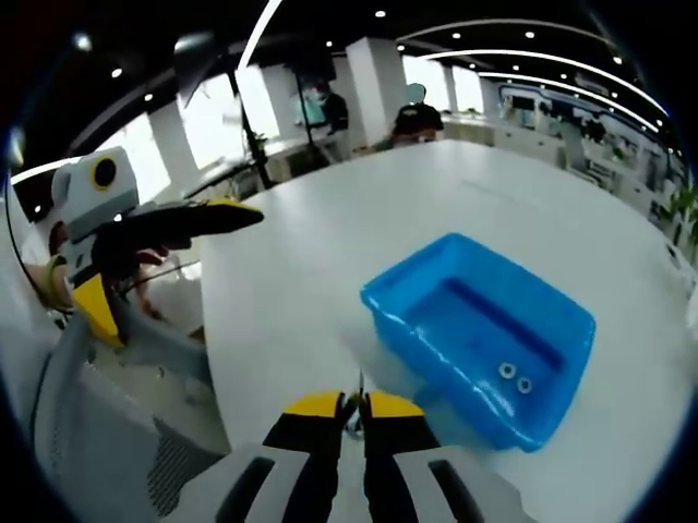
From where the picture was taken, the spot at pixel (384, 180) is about 53 cm away.
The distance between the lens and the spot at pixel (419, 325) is 20 cm.
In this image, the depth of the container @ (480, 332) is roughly 18 cm.
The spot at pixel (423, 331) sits 20 cm from the camera.
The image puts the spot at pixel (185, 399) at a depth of 17 cm.
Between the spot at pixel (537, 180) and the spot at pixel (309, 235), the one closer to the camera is the spot at pixel (309, 235).
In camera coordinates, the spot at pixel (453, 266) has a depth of 23 cm.
